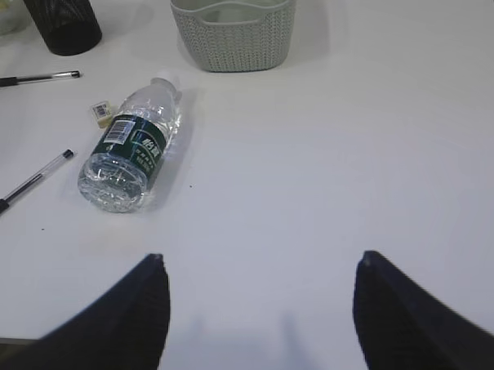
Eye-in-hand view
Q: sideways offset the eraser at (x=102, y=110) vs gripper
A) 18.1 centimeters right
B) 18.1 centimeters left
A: B
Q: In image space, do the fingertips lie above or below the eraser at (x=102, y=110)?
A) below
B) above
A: A
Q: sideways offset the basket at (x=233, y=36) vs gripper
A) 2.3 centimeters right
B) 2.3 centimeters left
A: B
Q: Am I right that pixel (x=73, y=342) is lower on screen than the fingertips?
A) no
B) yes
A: B
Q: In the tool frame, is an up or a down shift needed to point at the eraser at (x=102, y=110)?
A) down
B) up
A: A
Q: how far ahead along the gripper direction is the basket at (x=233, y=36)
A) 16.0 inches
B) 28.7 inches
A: A
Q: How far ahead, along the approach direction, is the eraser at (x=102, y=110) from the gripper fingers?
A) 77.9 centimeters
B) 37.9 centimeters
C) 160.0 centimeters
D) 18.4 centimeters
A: B
